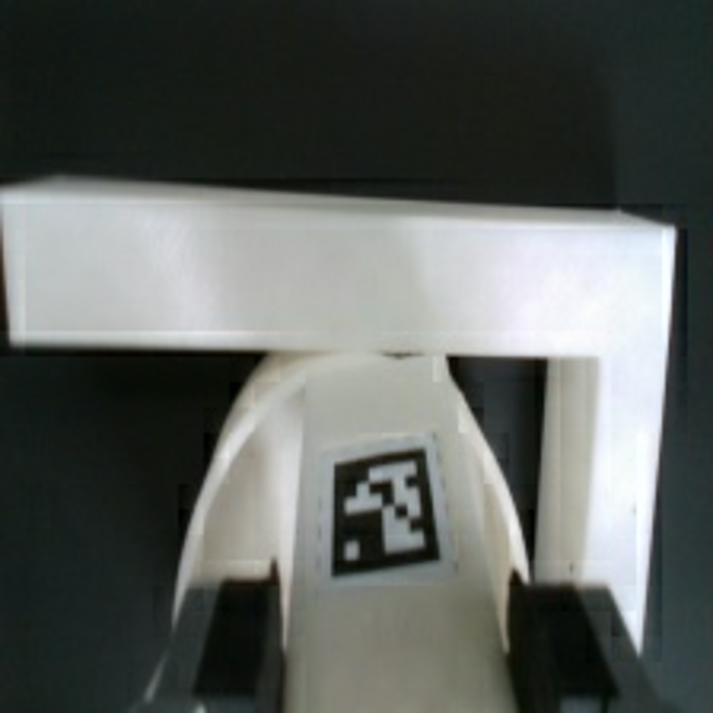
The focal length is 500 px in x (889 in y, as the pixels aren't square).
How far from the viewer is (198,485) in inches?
6.40

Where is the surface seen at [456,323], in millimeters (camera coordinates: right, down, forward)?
(25, -4, 132)

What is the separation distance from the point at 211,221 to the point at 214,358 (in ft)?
0.136

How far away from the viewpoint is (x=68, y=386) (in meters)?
0.155

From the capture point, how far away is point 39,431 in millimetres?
156

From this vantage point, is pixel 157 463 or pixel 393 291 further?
pixel 157 463

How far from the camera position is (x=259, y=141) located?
150mm

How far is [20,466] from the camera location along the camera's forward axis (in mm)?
157

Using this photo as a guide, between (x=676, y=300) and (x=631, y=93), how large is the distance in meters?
0.043

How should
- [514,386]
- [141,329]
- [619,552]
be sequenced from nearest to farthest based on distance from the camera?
[141,329], [619,552], [514,386]

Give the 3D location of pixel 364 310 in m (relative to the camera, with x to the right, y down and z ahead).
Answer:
(0.001, -0.006, 0.129)

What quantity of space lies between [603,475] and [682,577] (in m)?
0.069

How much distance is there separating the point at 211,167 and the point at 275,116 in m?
0.021

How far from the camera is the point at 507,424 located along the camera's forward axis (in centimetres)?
16.9

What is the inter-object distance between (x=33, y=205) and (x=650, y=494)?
0.166m

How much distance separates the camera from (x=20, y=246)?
0.392ft

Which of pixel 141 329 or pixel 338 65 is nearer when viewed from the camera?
pixel 141 329

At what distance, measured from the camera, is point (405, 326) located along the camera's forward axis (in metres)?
0.131

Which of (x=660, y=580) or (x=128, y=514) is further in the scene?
(x=660, y=580)

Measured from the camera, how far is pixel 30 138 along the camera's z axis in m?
0.145

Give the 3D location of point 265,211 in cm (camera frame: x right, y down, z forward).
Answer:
(-2.3, -1.9, 12.3)

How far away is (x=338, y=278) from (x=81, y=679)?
0.395 ft

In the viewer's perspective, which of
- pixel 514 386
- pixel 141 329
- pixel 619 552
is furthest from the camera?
pixel 514 386
